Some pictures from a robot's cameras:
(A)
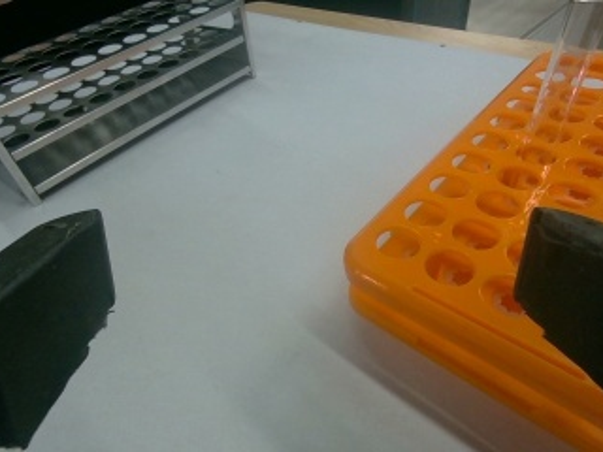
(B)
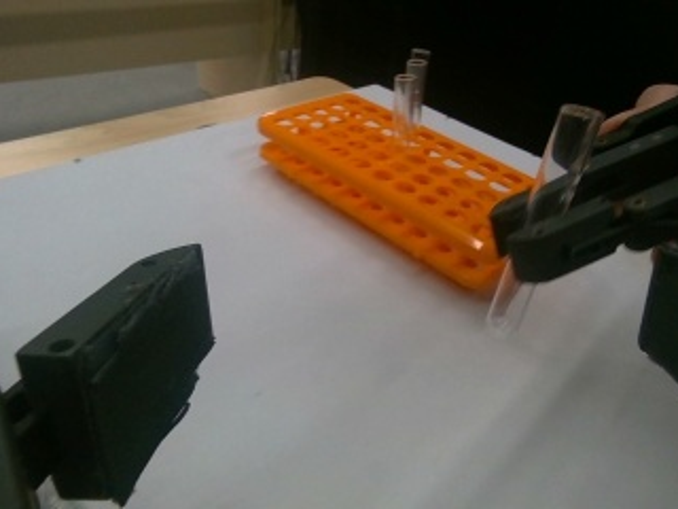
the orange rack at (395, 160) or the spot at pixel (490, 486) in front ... The spot at pixel (490, 486).
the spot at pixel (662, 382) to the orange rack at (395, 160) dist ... 243 mm.
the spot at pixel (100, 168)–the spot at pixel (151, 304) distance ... 377 mm.
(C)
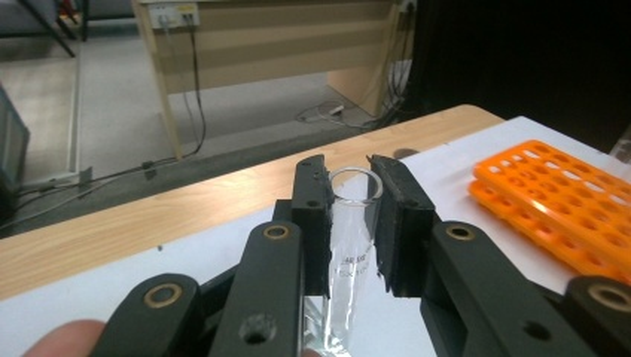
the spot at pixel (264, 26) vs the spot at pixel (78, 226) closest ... The spot at pixel (78, 226).
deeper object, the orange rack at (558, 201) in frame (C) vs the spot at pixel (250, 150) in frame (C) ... The spot at pixel (250, 150) in frame (C).
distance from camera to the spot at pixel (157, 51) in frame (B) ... 1568 mm.
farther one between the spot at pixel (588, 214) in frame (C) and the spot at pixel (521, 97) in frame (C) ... The spot at pixel (521, 97) in frame (C).
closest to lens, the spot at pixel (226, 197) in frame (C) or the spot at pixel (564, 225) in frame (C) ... The spot at pixel (564, 225) in frame (C).
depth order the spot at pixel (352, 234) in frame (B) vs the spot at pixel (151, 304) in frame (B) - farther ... The spot at pixel (352, 234) in frame (B).
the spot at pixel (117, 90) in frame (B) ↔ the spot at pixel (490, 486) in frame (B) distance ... 2339 mm.
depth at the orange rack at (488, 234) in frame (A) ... 170 mm.
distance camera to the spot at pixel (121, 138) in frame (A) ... 327 mm.
